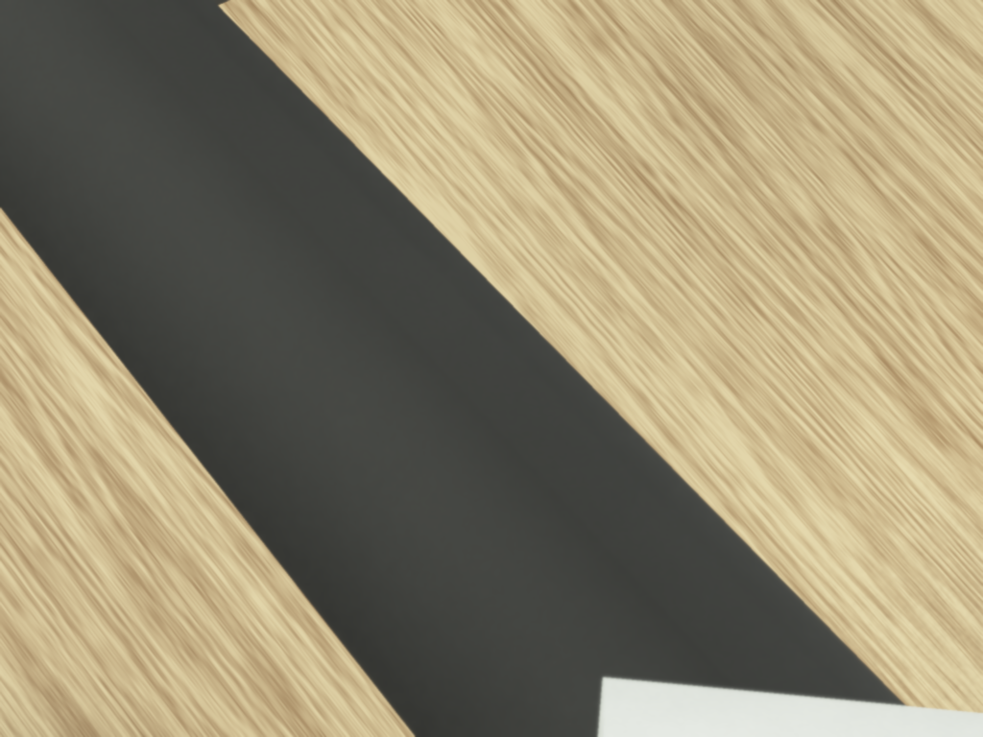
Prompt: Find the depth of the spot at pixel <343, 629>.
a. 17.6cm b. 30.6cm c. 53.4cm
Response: b

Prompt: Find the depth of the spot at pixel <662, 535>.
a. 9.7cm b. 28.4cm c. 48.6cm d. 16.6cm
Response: b

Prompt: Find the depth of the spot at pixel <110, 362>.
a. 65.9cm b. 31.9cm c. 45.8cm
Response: a

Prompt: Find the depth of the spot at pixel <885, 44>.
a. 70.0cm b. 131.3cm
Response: a

